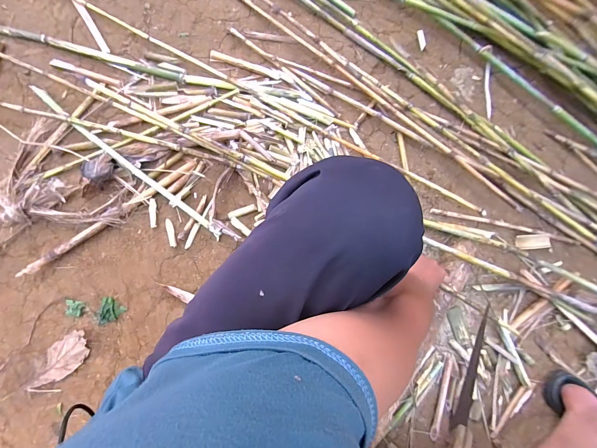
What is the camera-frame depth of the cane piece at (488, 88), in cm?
76.7
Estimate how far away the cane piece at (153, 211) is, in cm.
67.5
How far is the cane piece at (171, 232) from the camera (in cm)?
66.9
